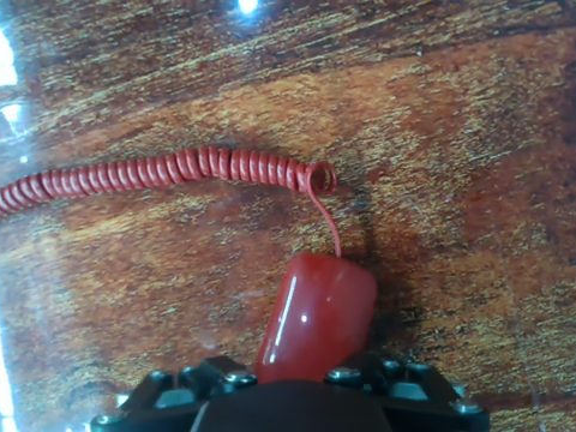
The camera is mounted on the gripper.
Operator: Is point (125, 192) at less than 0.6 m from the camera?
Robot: Yes
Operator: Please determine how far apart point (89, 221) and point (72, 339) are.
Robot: 0.065 m
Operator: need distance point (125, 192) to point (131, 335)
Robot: 0.076 m
